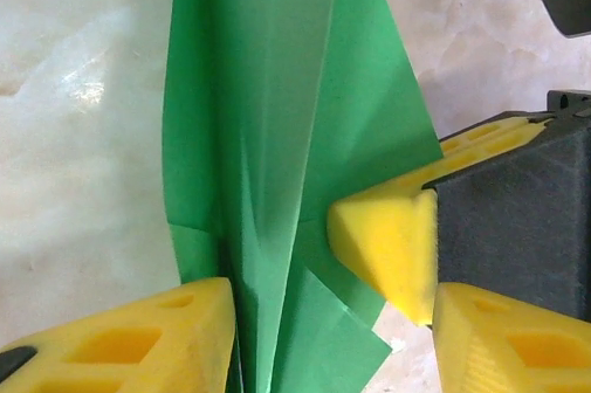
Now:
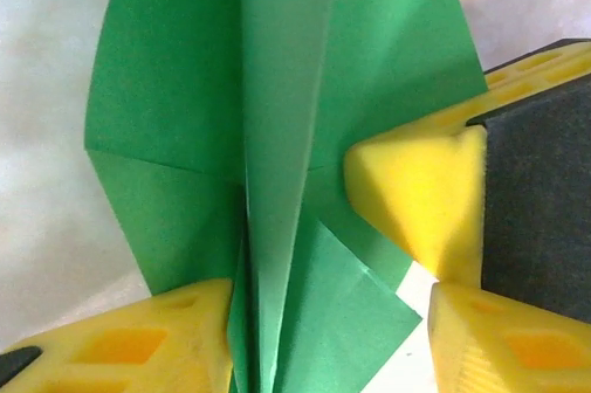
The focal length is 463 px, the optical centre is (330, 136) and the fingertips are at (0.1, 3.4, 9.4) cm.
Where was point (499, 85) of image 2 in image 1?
[452, 152]
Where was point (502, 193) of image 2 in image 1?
[451, 242]
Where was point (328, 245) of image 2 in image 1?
[313, 287]
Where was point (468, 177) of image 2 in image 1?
[424, 230]
